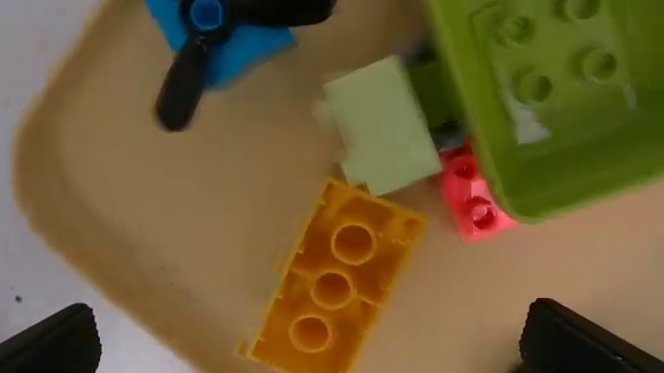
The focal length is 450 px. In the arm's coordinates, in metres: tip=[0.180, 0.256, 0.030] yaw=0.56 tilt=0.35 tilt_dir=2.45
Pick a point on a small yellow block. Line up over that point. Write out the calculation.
Small yellow block: at (359, 238)
Where the gripper would land: (327, 262)
Offset right in the picture ≈ 0.010 m
Offset up in the picture ≈ 0.008 m
Picture right, in the arm's axes = (cos(yaw), sin(yaw)) = (cos(0.56), sin(0.56)) = (0.847, 0.531)
Picture up, in the arm's axes = (-sin(yaw), cos(yaw)) = (-0.531, 0.847)
Move = offset right × picture right + offset up × picture up = 0.010 × (0.847, 0.531) + 0.008 × (-0.531, 0.847) = (0.004, 0.012) m
Goal = tip + move = (0.180, 0.256) + (0.004, 0.012) = (0.184, 0.268) m
Distance to move = √(0.004² + 0.012²) = 0.013 m
Already lined up (within 0.02 m)? 0.013 < 0.02, so yes
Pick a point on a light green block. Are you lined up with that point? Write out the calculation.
Light green block: at (372, 107)
Where the gripper would land: (327, 262)
Offset right in the picture ≈ 0.013 m
Offset up in the picture ≈ 0.047 m
Picture right, in the arm's axes = (cos(yaw), sin(yaw)) = (cos(0.56), sin(0.56)) = (0.847, 0.531)
Picture up, in the arm's axes = (-sin(yaw), cos(yaw)) = (-0.531, 0.847)
Move = offset right × picture right + offset up × picture up = 0.013 × (0.847, 0.531) + 0.047 × (-0.531, 0.847) = (-0.014, 0.047) m
Goal = tip + move = (0.180, 0.256) + (-0.014, 0.047) = (0.166, 0.303) m
Distance to move = √((-0.014)² + 0.047²) = 0.049 m
Lined up (within 0.02 m)? 0.049 ≥ 0.02, so no
